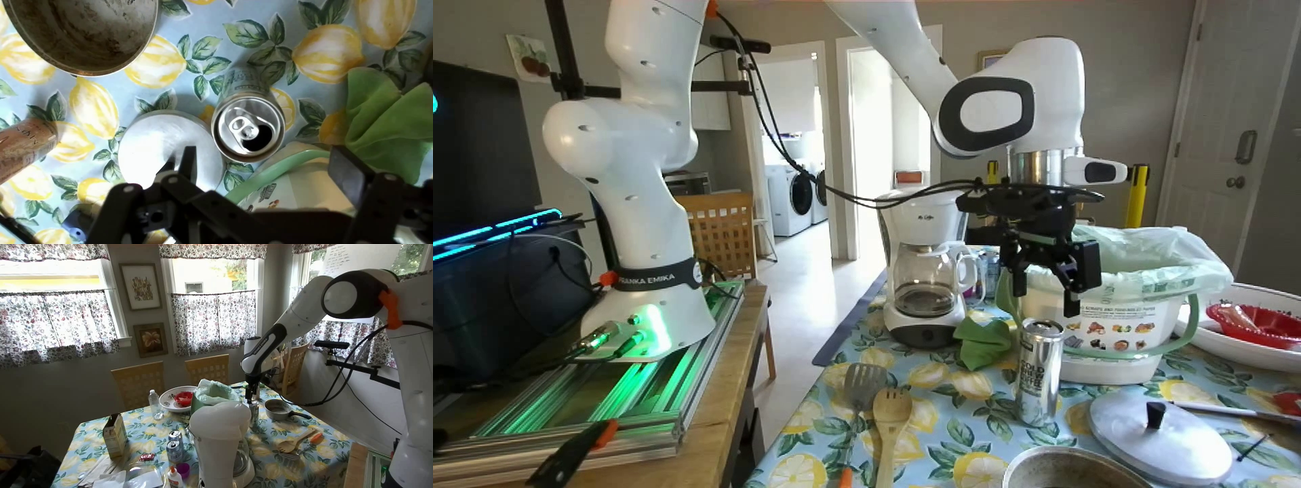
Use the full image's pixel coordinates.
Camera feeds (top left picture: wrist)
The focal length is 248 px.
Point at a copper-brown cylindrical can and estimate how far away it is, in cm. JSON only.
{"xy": [24, 147], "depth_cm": 31.3}
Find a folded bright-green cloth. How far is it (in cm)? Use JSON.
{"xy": [385, 125], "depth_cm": 28.5}
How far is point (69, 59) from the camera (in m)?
0.290
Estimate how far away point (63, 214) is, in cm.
43.0
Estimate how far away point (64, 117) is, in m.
0.361
